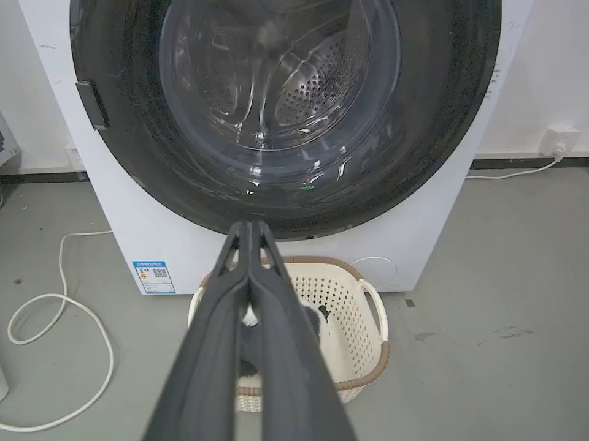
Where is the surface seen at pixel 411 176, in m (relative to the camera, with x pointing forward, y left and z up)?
(0.434, -0.159, 0.060)

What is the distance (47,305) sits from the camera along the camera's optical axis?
2.125 ft

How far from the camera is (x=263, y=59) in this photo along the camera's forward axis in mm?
394

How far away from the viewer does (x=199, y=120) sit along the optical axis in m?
0.424

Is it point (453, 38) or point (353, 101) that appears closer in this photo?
point (453, 38)

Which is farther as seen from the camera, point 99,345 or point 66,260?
point 66,260

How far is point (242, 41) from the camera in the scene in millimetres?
375

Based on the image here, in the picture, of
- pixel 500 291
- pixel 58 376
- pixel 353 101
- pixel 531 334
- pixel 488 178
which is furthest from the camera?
pixel 488 178

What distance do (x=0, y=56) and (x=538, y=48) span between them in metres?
1.588

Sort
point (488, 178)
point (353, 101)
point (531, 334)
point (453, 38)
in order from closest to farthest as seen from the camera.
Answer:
point (453, 38), point (353, 101), point (531, 334), point (488, 178)

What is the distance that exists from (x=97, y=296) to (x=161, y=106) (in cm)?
53.4

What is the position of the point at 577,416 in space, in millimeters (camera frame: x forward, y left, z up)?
(541, -481, -334)

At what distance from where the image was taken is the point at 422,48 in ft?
1.134

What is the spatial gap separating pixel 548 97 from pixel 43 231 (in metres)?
1.651

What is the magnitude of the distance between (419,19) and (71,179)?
4.011ft

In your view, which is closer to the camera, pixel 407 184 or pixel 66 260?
pixel 407 184

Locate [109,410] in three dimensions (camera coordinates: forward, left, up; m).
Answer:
(0.494, 0.329, -0.342)

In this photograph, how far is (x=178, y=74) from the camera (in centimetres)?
37.8

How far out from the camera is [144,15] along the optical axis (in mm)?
315

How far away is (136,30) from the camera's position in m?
0.320

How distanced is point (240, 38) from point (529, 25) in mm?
912

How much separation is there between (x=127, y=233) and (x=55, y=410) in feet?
1.141

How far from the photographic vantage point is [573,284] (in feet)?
2.502
